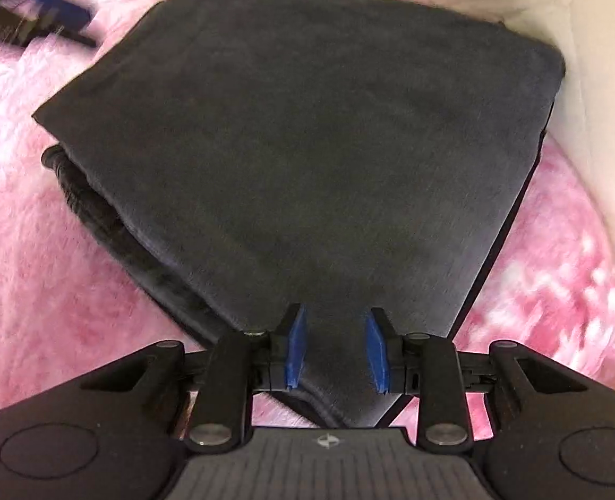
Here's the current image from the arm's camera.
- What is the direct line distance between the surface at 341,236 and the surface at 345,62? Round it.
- approx. 11cm
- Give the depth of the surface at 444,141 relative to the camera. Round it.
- approx. 20cm
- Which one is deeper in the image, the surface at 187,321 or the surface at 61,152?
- the surface at 61,152
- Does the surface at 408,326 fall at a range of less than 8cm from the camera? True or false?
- false
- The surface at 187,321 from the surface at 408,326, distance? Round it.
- approx. 11cm
